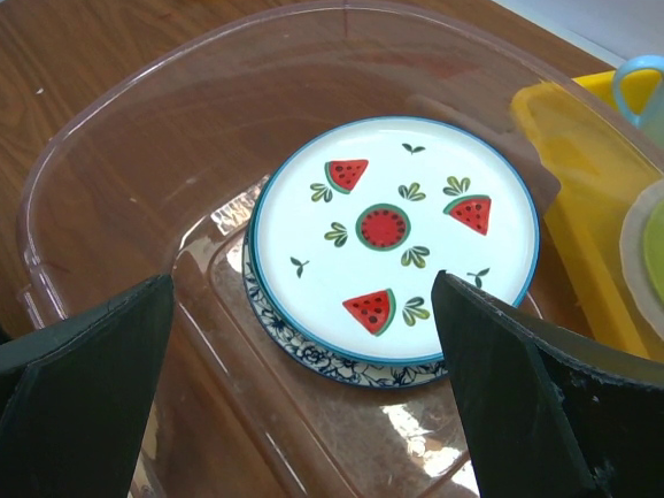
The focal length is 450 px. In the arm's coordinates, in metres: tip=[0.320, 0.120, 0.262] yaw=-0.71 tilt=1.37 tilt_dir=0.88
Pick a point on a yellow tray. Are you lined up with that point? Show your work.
Yellow tray: pixel (601, 170)
Where the gripper would land if lowered straight down: (337, 383)
Gap right in the image ≈ 0.175 m
Gap up in the image ≈ 0.111 m
Image right, in the arm's axes = (cos(yaw), sin(yaw)) = (cos(-0.71), sin(-0.71)) = (0.758, -0.652)
Image up, in the arm's axes = (-sin(yaw), cos(yaw)) = (0.652, 0.758)
Move = gap right × image right + gap up × image up = 0.175 × (0.758, -0.652) + 0.111 × (0.652, 0.758) = (0.205, -0.030) m
New position = tip + move = (0.320, 0.120) + (0.205, -0.030) = (0.525, 0.090) m
Distance to move = √(0.205² + (-0.030)²) = 0.207 m
Lined up (within 0.02 m)? 0.207 ≥ 0.02, so no
